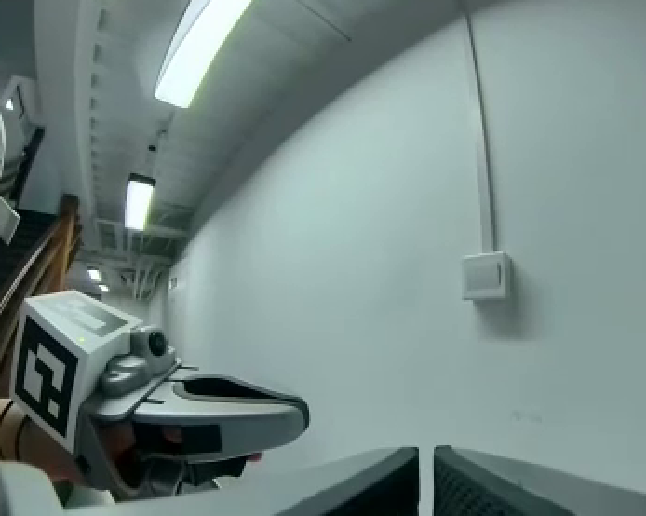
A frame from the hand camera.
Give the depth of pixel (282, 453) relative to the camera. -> Roughly 100.9 centimeters
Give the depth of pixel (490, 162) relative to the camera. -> Roughly 52.1 centimeters
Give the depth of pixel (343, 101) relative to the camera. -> Roughly 108.9 centimeters
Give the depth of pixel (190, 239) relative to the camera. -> Roughly 310.9 centimeters
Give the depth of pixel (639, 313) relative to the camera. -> Roughly 23.7 centimeters
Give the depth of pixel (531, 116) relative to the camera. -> Roughly 46.0 centimeters
